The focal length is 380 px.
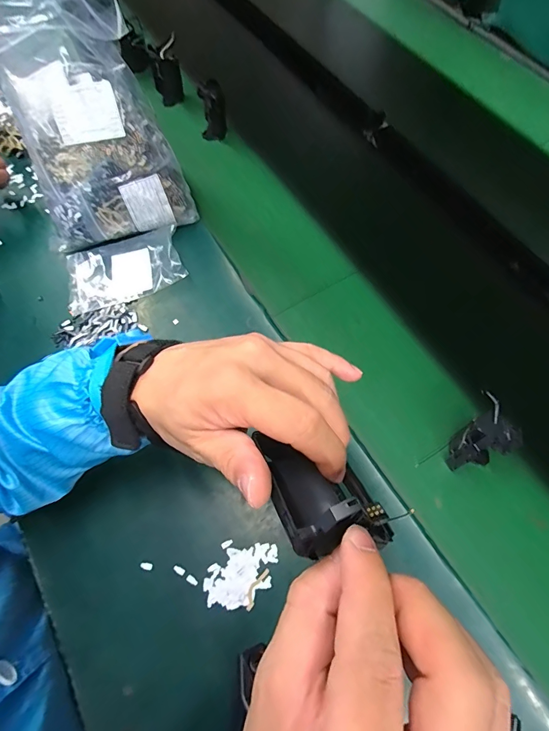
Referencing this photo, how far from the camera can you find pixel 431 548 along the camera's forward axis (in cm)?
36.1

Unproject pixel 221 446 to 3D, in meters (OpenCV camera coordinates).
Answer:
(-0.027, 0.042, 0.197)

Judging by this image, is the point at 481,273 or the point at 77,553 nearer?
the point at 77,553

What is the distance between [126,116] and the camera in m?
0.412

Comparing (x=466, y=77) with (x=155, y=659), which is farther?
(x=466, y=77)

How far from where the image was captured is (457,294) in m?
0.745

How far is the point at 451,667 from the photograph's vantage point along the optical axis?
12.4 cm

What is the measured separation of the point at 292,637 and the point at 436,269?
0.719m

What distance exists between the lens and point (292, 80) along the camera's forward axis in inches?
23.69

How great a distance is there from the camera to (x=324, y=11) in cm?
86.0

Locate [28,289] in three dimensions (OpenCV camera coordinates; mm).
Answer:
(-317, -98, 495)

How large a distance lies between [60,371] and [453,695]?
27.8cm

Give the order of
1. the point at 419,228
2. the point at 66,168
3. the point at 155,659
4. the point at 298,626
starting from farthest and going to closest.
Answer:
the point at 419,228 > the point at 66,168 > the point at 155,659 > the point at 298,626

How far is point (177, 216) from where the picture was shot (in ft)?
1.615

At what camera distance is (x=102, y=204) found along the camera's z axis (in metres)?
0.451

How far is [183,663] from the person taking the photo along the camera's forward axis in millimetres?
335

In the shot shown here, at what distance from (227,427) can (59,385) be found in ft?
0.458

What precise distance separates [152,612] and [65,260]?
427 mm

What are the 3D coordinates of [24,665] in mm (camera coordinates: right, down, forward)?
(-191, 230, 293)

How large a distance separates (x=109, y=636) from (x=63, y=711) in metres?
0.055

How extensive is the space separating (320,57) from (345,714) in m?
1.162

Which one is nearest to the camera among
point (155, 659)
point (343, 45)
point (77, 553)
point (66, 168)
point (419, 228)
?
point (155, 659)

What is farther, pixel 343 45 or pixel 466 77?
pixel 343 45
